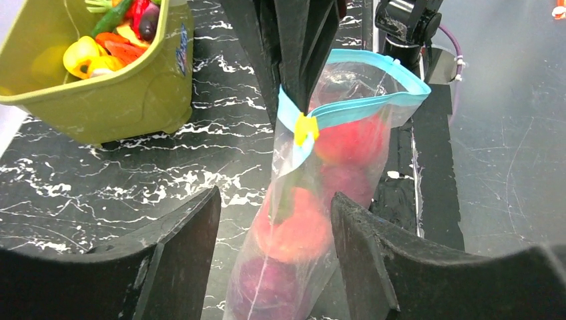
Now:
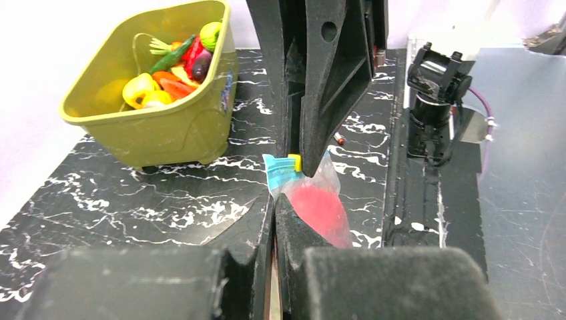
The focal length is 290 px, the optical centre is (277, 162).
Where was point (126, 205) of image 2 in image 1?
[90, 186]
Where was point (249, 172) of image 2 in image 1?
[218, 137]
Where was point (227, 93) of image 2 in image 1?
[183, 52]
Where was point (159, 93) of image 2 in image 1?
[106, 59]
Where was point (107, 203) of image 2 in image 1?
[68, 187]
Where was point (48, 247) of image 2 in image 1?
[11, 240]
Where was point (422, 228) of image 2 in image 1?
[397, 175]
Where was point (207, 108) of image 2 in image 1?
[163, 71]
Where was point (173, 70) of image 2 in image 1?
[119, 30]
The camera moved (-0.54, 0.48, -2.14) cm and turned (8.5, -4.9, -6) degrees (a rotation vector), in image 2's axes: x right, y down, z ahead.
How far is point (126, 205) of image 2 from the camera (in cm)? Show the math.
In image 1: (90, 186)
Lens distortion: small
Without the rotation = (90, 186) rotated by (-8.5, 4.9, 6) degrees = (117, 210)
Shift in x = 117 - 126 = -9 px, too small to triangulate
Depth by eye ~ 54.6 cm
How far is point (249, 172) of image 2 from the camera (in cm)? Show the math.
In image 1: (218, 137)
Lens distortion: small
Without the rotation = (218, 137) rotated by (-8.5, 4.9, 6) degrees = (244, 175)
Shift in x = 244 - 249 = -5 px, too small to triangulate
Depth by eye ~ 54.4 cm
